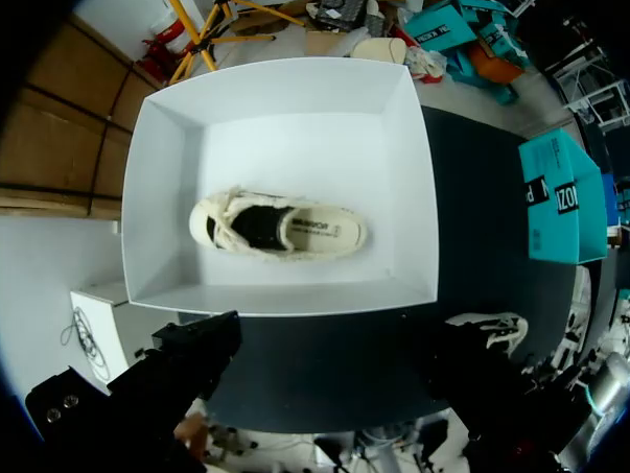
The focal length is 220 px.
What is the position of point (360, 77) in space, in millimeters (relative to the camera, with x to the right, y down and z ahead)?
(62, -218, 241)

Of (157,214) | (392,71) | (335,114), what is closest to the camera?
(392,71)

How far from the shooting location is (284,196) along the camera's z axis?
342mm

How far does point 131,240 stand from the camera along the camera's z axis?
0.219m

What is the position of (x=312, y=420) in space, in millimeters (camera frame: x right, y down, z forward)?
(-6, 385, 345)

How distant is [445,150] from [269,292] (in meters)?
0.397

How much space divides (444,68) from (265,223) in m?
1.765

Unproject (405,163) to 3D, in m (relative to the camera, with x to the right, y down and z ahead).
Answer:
(0.120, -0.097, 0.265)

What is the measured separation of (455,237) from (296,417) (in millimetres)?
476

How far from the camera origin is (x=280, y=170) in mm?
343

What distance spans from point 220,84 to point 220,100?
0.045m

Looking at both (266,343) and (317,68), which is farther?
(266,343)

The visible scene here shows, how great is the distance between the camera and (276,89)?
268 mm

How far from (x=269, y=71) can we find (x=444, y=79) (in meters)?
1.618

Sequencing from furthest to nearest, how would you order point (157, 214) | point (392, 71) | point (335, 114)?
point (335, 114) → point (157, 214) → point (392, 71)

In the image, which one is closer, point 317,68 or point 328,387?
point 317,68

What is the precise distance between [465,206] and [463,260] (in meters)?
0.102

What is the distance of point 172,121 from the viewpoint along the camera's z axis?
29.4 cm

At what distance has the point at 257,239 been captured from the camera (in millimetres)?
277

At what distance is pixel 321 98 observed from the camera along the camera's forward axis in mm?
301

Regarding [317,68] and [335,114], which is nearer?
[317,68]

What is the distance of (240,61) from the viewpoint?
3.536 feet

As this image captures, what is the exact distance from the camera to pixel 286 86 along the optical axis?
263 millimetres
